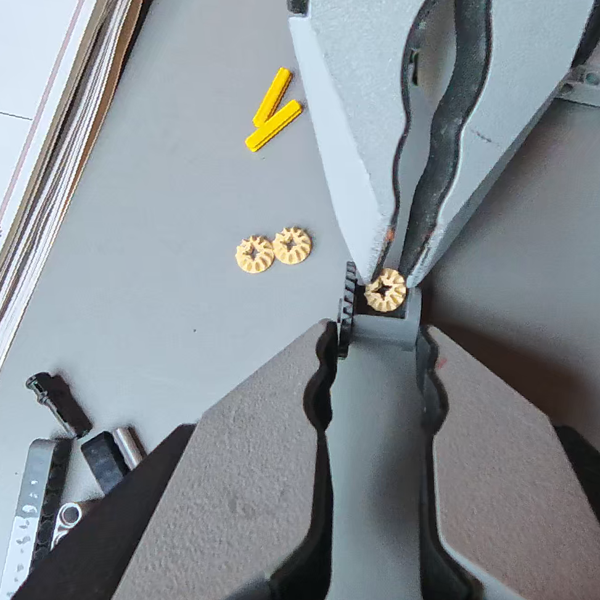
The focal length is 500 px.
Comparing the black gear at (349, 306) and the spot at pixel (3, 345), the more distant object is the spot at pixel (3, 345).
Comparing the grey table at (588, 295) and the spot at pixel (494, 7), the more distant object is the grey table at (588, 295).
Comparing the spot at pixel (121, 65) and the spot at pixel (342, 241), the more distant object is the spot at pixel (121, 65).
